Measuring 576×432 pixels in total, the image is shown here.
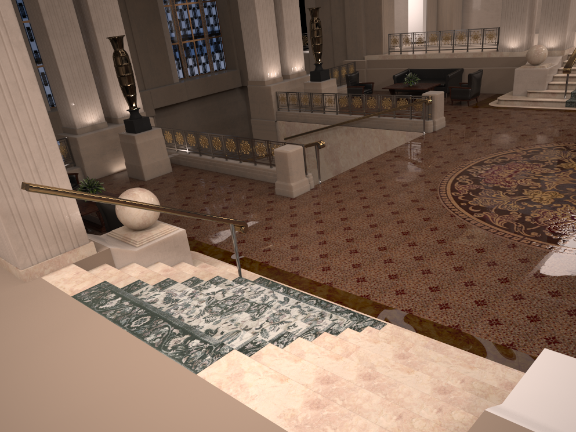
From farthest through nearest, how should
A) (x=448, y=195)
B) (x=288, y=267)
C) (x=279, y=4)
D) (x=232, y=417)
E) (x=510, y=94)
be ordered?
(x=279, y=4) → (x=510, y=94) → (x=448, y=195) → (x=288, y=267) → (x=232, y=417)

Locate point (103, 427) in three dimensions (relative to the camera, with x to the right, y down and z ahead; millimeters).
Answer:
(-1070, 1221, 2839)

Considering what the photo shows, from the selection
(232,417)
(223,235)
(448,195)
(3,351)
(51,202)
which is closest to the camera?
(232,417)

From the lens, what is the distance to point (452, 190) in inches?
335

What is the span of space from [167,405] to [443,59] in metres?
15.5

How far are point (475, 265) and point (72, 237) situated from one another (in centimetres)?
450

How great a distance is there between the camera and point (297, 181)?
9.03m

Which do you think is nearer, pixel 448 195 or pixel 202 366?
pixel 202 366

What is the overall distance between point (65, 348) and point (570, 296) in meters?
4.85

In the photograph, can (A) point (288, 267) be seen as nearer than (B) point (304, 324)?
No

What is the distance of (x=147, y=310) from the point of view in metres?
4.04

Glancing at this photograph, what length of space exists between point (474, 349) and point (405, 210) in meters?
3.56

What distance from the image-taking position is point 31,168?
4.69 meters

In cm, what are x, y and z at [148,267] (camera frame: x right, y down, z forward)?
(-157, 57, 570)

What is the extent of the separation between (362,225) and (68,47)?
7569 millimetres

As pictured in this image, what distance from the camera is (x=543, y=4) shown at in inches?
549

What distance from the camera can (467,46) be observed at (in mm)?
15828

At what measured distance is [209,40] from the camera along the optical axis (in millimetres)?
22450

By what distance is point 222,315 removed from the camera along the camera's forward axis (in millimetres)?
4342

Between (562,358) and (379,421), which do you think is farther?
(562,358)

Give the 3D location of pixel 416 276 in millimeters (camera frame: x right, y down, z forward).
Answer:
(1515, 712, 5998)

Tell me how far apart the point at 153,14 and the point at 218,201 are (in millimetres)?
13098

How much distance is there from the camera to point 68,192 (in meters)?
4.28
